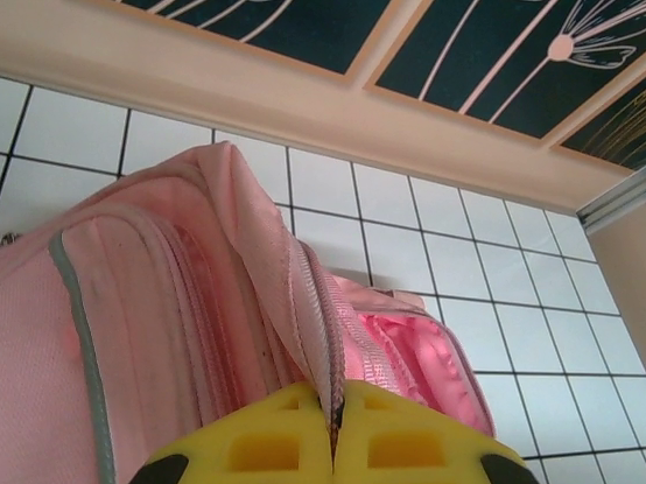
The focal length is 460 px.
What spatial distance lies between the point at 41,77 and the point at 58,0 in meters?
0.096

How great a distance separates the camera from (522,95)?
2.065 ft

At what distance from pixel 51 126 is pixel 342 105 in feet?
1.122

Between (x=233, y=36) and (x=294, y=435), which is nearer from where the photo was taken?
(x=294, y=435)

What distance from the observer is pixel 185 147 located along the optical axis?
548 mm

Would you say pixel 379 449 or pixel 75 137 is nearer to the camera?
pixel 379 449

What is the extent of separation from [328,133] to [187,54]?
21.5 cm

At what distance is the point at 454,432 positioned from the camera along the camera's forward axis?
0.231 feet

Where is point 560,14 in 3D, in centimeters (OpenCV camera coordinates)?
(27.4, -26.2, 52.4)

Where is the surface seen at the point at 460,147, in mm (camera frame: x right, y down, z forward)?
(212, -146, 710)

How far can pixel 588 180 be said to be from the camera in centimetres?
83.1

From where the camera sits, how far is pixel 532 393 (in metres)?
0.598

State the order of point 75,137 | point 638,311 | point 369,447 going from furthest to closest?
point 638,311 > point 75,137 > point 369,447

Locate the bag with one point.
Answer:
(173, 303)

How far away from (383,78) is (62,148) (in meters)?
0.378

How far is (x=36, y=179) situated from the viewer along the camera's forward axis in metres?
0.448

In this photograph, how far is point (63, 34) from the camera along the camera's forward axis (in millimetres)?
477

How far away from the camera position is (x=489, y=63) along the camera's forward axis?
57.5 cm
